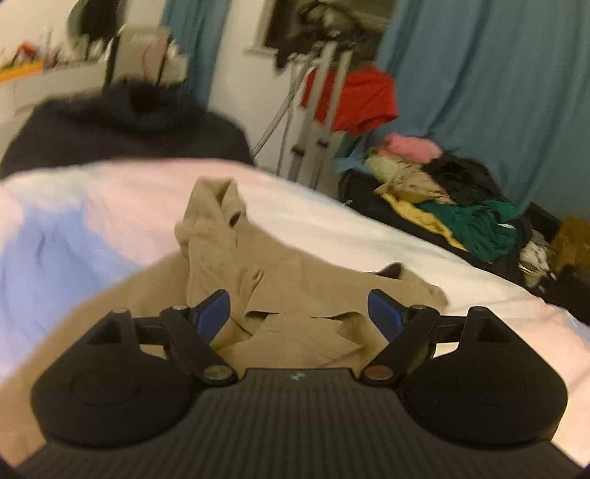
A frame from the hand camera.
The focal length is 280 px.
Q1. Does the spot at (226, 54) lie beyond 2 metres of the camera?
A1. No.

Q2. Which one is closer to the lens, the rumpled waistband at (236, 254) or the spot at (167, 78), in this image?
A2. The rumpled waistband at (236, 254).

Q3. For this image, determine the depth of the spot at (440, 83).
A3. 0.793 metres.

